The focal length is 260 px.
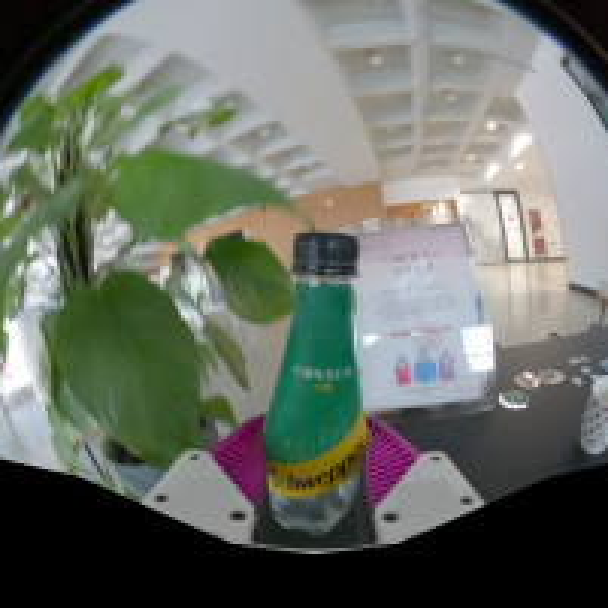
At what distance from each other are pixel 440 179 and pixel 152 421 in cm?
822.3

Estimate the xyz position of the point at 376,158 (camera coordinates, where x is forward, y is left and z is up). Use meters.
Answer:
(5.027, -1.553, 3.208)

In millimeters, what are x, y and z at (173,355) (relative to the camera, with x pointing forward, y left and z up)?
(283, 155, -59)

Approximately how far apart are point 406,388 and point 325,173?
6706 mm

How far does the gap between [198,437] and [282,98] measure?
11.525 ft

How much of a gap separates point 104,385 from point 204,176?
241mm

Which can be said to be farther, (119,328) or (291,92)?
(291,92)

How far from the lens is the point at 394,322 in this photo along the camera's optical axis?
40.4 cm

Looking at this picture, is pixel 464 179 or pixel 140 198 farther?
pixel 464 179

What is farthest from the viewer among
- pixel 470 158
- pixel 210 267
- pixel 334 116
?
pixel 470 158

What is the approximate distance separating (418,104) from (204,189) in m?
4.335

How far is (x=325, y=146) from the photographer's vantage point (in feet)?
13.626

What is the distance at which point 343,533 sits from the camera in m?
0.188

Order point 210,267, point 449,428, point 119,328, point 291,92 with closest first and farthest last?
point 119,328 < point 449,428 < point 210,267 < point 291,92

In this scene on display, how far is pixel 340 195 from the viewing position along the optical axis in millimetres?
7072

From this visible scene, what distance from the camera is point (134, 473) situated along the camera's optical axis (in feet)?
1.124

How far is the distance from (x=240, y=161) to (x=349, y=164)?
233.6 centimetres

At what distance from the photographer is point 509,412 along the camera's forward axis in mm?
296

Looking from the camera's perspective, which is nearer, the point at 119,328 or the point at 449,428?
the point at 119,328

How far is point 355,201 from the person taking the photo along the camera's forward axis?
6.985 metres

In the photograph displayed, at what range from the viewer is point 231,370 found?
20.06 inches

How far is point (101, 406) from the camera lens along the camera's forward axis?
19.8cm

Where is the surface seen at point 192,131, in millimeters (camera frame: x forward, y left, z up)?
(434, 241, 368)
